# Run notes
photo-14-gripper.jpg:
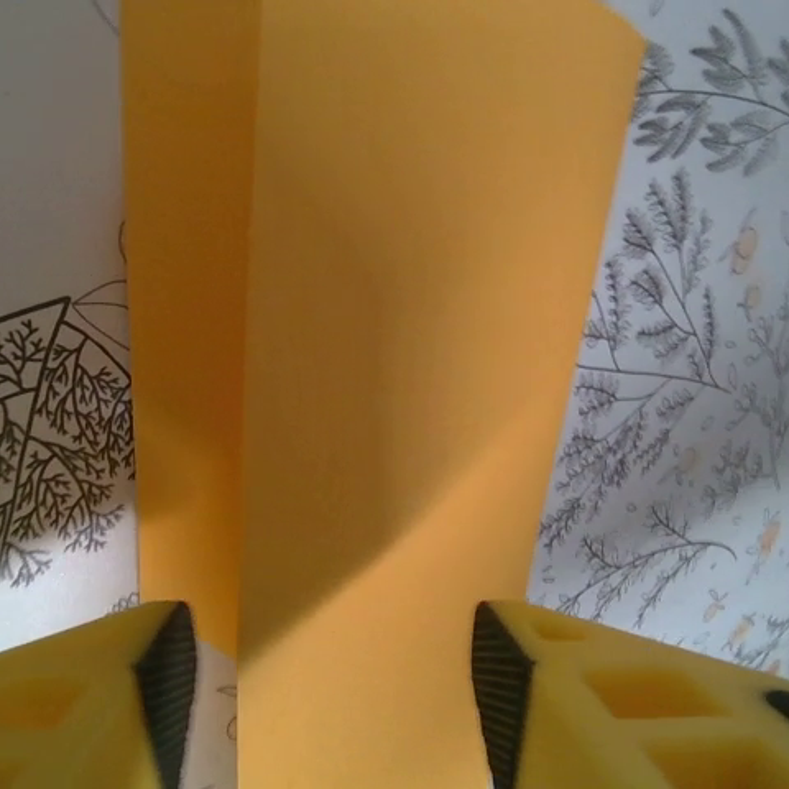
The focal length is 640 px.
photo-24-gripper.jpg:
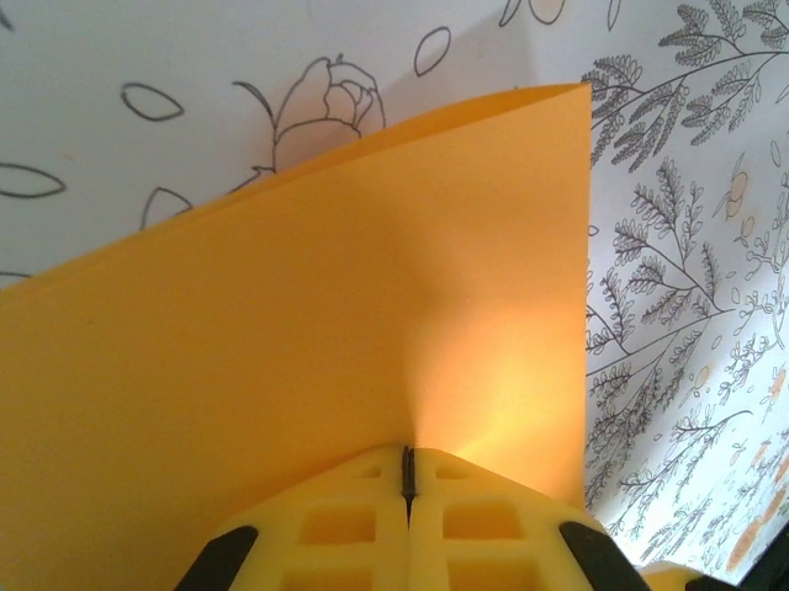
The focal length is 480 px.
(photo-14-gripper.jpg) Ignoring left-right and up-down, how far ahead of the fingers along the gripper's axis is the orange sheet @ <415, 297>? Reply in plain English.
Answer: Roughly 1.9 inches.
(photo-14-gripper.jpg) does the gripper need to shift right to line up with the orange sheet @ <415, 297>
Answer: Yes
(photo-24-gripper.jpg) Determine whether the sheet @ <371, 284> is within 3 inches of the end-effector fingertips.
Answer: Yes
